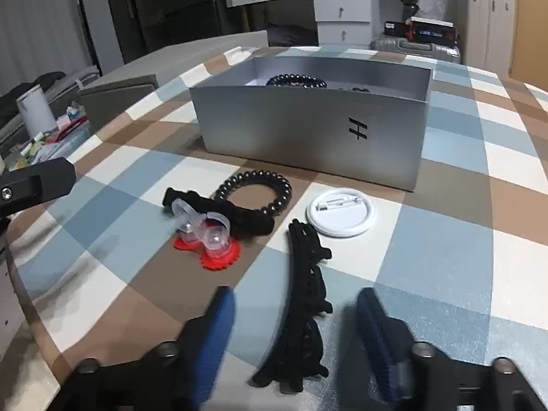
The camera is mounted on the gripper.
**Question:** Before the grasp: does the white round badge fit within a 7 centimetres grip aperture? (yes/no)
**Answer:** yes

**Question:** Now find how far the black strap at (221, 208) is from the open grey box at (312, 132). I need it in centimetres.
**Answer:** about 7.9 centimetres

